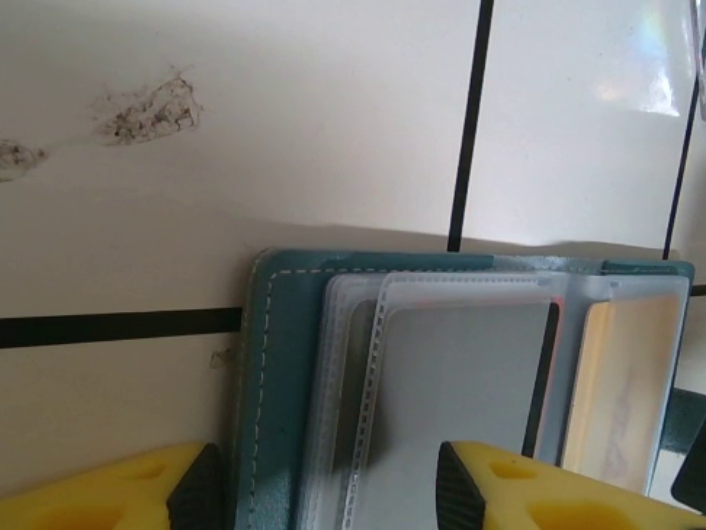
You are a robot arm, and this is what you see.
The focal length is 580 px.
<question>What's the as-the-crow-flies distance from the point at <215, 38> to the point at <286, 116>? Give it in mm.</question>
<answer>approx 16mm</answer>
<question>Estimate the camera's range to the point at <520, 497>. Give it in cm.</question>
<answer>Somewhere near 7cm.</answer>
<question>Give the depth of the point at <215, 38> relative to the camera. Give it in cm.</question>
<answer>Its depth is about 8cm.</answer>
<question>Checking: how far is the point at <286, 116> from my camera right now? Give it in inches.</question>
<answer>Roughly 4in.</answer>
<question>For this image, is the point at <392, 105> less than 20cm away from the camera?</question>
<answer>Yes</answer>
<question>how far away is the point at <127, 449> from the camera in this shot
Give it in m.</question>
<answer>About 0.08m from the camera.</answer>
